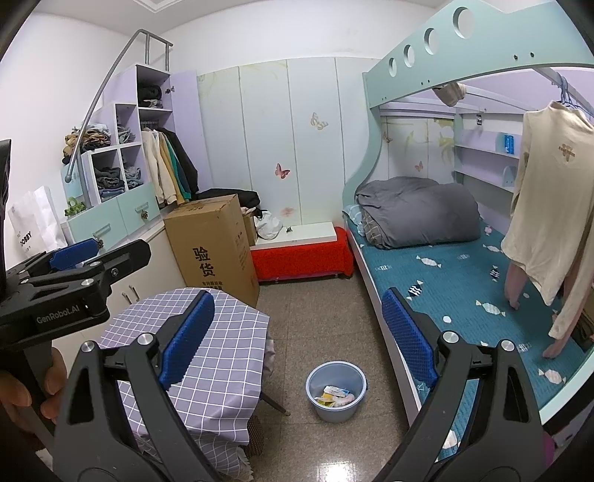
The estimated depth of the bin @ (336, 386) from the camera is 889 millimeters.
From the bin @ (336, 386) to the spot at (301, 389) it is 201 millimeters.
Measured from the camera, the spot at (301, 389) is 968 millimeters away.
The photo places the spot at (417, 285) at a depth of 1002 millimeters.
Between the spot at (110, 214) and the spot at (389, 86), the one more in the foreground is the spot at (110, 214).
Straight-line distance, the spot at (231, 135) to the spot at (417, 285): 1720 millimeters.
The spot at (231, 135) sits 1736 millimeters from the camera.
The depth of the spot at (115, 311) is 775 millimeters.
